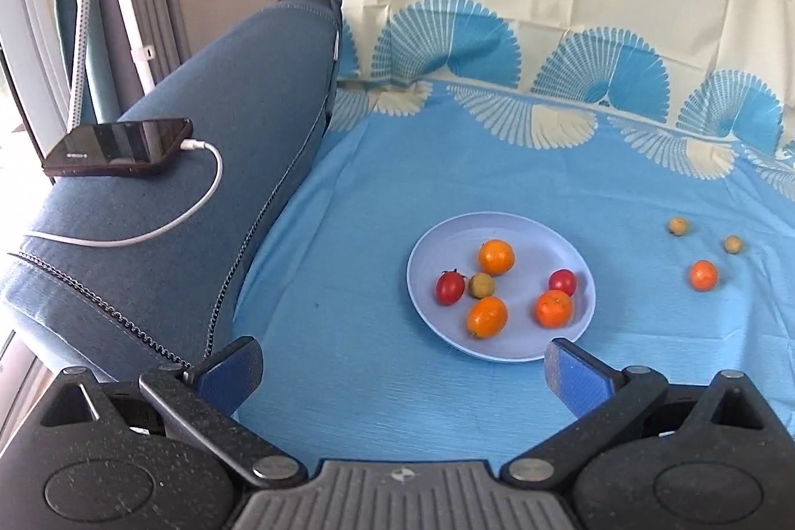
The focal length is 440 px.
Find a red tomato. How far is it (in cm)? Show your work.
Position in the image: (449, 290)
Edges: (438, 301), (461, 274)
Apparent size = √((461 − 438)² + (301 − 274)²) = 35 px
True size ≈ 3.5 cm
Depth = focal length × true size ÷ apparent size = 440 × 3.5 ÷ 35 = 44.0 cm
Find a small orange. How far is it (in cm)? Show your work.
Position in the image: (494, 255)
Edges: (479, 262), (513, 251)
Apparent size = √((513 − 479)² + (262 − 251)²) = 36 px
True size ≈ 3.8 cm
Depth = focal length × true size ÷ apparent size = 440 × 3.8 ÷ 36 = 46.4 cm
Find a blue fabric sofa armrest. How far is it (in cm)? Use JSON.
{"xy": [121, 311], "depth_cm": 25.6}
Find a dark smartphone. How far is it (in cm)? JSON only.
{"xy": [131, 147], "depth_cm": 32.6}
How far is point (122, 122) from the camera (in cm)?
35.6
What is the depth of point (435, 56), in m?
0.689
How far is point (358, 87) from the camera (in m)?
0.715
